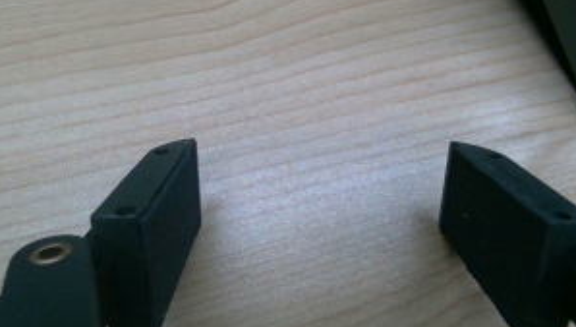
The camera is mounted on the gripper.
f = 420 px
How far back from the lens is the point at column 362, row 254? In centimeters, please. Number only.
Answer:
10.9
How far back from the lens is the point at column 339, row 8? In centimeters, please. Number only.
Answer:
14.6
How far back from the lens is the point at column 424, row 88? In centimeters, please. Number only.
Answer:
13.2
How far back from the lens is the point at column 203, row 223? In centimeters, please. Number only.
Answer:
11.2
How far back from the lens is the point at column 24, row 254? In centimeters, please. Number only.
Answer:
6.1
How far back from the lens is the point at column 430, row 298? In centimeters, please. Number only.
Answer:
10.4
